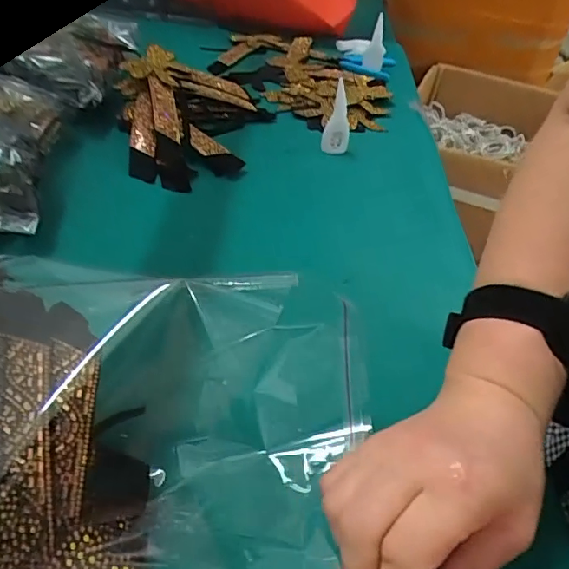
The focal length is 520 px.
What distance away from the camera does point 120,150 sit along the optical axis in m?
0.609

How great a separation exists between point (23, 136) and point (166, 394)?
297 millimetres

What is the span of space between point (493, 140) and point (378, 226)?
24.08 inches

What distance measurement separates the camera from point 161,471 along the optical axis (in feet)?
1.060

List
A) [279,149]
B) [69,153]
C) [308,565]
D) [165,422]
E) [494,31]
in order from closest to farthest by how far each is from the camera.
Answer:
[308,565]
[165,422]
[69,153]
[279,149]
[494,31]

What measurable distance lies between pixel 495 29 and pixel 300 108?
0.613m

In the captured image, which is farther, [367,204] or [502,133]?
[502,133]

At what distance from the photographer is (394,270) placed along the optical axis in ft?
2.276

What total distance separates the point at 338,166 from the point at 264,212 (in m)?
0.116

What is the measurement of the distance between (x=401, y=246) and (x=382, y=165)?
111 millimetres

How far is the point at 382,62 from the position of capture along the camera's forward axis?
2.858 feet

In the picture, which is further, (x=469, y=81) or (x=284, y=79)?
(x=469, y=81)

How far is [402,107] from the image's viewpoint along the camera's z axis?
2.538 feet

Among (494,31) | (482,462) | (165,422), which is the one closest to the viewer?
(482,462)

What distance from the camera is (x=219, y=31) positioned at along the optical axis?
861 millimetres

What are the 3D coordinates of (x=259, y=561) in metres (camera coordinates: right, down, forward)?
(-0.012, 0.138, 0.259)

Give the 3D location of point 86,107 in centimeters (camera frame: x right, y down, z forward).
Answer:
(-22.8, -20.3, 59.7)

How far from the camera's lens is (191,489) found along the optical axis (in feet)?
1.025

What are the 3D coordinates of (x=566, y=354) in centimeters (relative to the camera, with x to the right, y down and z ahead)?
(14.7, 3.6, 27.0)

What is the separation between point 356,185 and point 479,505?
49.0cm

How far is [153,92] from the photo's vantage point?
0.616 m

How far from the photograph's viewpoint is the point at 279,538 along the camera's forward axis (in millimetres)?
266

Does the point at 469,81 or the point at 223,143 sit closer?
the point at 223,143
